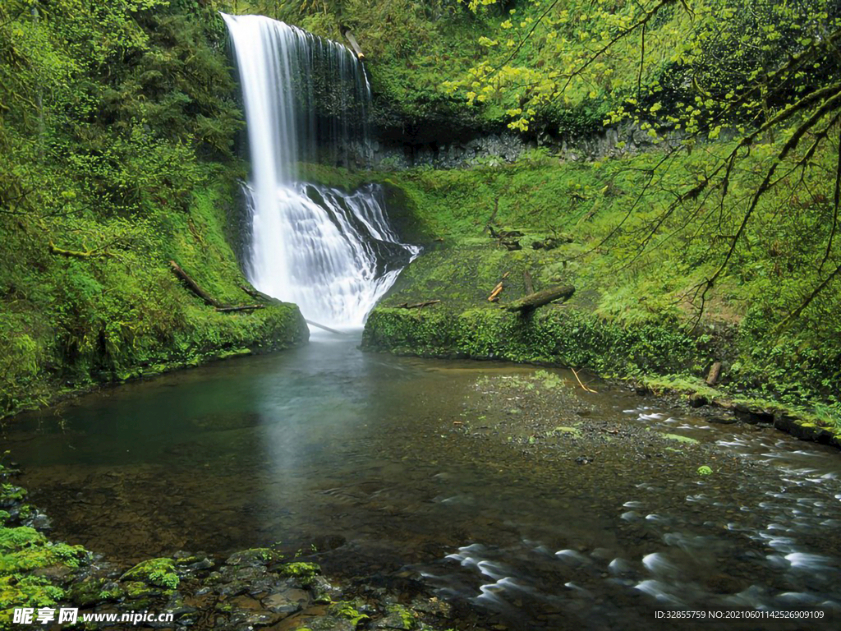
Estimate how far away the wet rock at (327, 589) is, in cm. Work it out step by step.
Edge pixels: (310, 589), (340, 589)
Actual size ≈ 20.8 cm
Apparent size = 340 − 310 = 30 px
Focal length ≈ 550 px
Depth = focal length × actual size / apparent size = 550 × 20.8 / 30 = 381.3 cm
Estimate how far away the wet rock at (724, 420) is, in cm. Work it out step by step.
Edge pixels: (708, 419), (737, 421)
Actual size ≈ 40.6 cm
Apparent size = √((737 − 708)² + (421 − 419)²) = 29 px
Depth = focal length × actual size / apparent size = 550 × 40.6 / 29 = 770.0 cm
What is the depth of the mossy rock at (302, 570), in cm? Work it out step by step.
Edge pixels: (279, 570), (321, 570)
Actual size ≈ 29.9 cm
Apparent size = 321 − 279 = 42 px
Depth = focal length × actual size / apparent size = 550 × 29.9 / 42 = 391.5 cm
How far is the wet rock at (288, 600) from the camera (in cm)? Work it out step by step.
Edge pixels: (264, 607), (309, 595)
Actual size ≈ 30.3 cm
Apparent size = √((309 − 264)² + (607 − 595)²) = 47 px
Depth = focal length × actual size / apparent size = 550 × 30.3 / 47 = 354.6 cm
